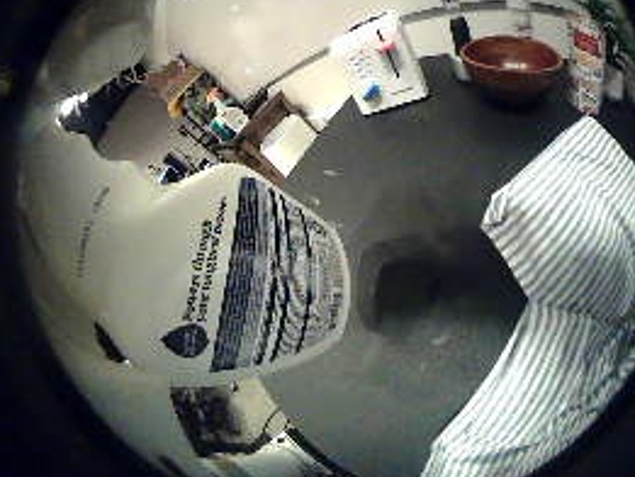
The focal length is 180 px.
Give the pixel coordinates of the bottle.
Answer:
[200,276]

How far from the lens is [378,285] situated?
0.216 meters

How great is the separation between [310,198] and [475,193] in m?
0.289

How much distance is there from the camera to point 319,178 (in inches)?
14.61

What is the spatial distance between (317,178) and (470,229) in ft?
0.986

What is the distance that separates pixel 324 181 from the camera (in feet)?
1.176

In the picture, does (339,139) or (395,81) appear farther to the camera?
(339,139)

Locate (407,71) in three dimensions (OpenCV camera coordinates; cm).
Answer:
(16.2, -30.6, 22.1)

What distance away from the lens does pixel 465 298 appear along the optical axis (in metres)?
0.148

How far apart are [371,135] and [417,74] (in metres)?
0.159

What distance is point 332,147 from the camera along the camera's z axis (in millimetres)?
395

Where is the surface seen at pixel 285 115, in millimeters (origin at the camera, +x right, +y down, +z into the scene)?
(-225, -746, 978)

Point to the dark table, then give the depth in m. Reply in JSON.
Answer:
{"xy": [422, 188], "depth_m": 0.219}

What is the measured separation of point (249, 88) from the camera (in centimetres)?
111.8

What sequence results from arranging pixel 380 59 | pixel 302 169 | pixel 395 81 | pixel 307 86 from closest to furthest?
pixel 380 59 → pixel 395 81 → pixel 302 169 → pixel 307 86

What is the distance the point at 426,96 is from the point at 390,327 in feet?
1.388

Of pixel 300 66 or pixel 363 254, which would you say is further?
pixel 300 66

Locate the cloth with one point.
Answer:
(568, 312)

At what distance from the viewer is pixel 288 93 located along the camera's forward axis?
956 mm

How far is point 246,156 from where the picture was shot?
3.353 ft
